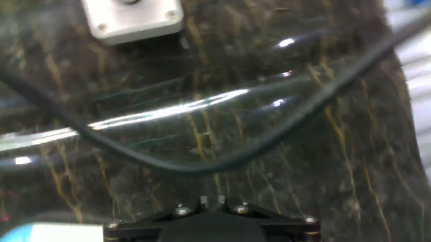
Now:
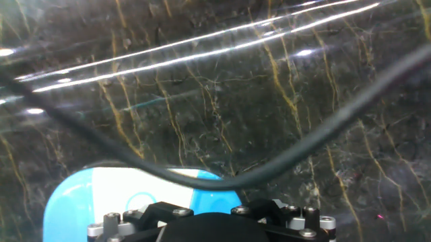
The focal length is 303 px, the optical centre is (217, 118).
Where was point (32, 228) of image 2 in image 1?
out of view
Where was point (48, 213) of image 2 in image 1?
out of view
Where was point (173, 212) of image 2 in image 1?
on the gripper
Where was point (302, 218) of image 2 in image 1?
on the gripper
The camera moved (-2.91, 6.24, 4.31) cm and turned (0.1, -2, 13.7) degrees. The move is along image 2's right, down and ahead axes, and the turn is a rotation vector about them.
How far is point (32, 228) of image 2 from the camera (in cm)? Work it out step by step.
Same point in image 1: out of view, so can't triangulate
Depth ≈ 27.4 cm
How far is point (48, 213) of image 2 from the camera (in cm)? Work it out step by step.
Same point in image 1: out of view, so can't triangulate
Depth ≈ 25.5 cm
